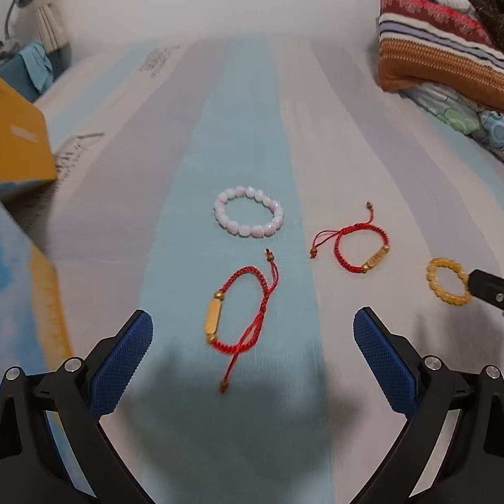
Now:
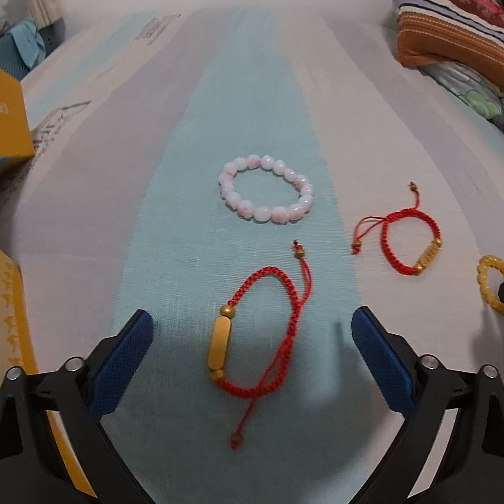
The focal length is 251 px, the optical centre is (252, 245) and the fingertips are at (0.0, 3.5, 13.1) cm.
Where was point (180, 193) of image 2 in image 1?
[185, 215]
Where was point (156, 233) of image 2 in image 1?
[169, 244]
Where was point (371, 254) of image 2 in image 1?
[325, 258]
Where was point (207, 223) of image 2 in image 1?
[205, 237]
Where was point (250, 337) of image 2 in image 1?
[234, 312]
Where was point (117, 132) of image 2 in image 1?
[131, 164]
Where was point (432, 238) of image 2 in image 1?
[381, 245]
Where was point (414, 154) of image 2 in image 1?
[376, 178]
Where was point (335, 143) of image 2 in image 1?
[306, 173]
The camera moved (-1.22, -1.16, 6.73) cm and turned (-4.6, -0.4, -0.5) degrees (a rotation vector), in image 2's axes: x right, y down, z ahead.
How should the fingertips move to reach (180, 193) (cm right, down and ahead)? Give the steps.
Same point in image 1: (185, 215)
Lens distortion: small
Corrected for the turn = (185, 215) rotated by (4.6, 0.4, 0.5) degrees = (186, 194)
Parallax in x = 186 - 180 = 6 px, too small to triangulate
Estimated depth ≈ 18.2 cm
Right of the camera ≈ -5.4 cm
Down from the camera ≈ -3.9 cm
From the fingertips = (right, down, depth) - fingertips = (-5.4, -3.9, 18.2) - (0.0, 3.5, 13.1) = (-5.4, -7.4, 5.1) cm
Between the fingers? no
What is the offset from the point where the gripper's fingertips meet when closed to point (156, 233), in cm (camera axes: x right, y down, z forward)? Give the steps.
Same point in image 1: (169, 244)
Lens distortion: small
Corrected for the turn = (169, 244) rotated by (4.6, 0.4, 0.5) degrees = (171, 223)
Parallax in x = 171 - 156 = 15 px
Pixels from centre = 171 - 252 = -81 px
Depth = (focal length * move right - pixels from centre * move ahead) / parallax = (251 * (-1.22) - (-81) * 6.73) / 15 = (-306.22 - (-545.13)) / 15 = 238.91 / 15 = 15.9 cm
Right of the camera ≈ -6.4 cm
Down from the camera ≈ -0.8 cm
From the fingertips = (right, down, depth) - fingertips = (-6.4, -0.8, 15.9) - (0.0, 3.5, 13.1) = (-6.4, -4.3, 2.8) cm
Between the fingers? no
